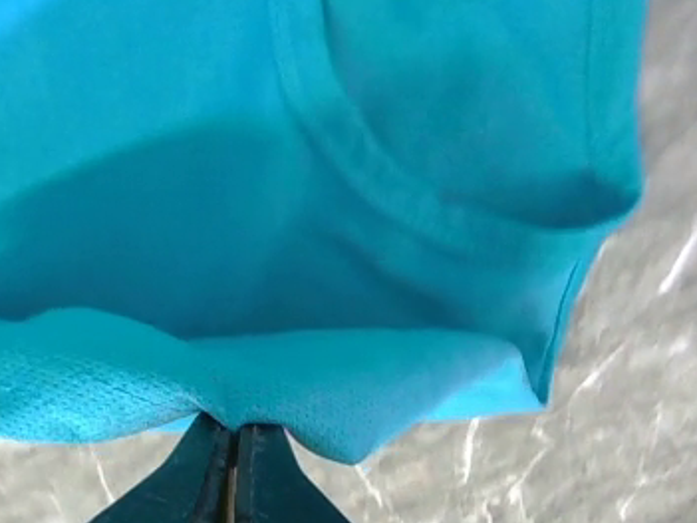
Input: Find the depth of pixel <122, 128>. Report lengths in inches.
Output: Around 8.2 in.
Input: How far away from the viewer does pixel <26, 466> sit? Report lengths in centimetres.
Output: About 28.3 cm.
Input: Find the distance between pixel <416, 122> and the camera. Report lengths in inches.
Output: 8.5 in.
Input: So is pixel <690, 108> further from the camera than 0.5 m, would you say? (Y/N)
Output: N.
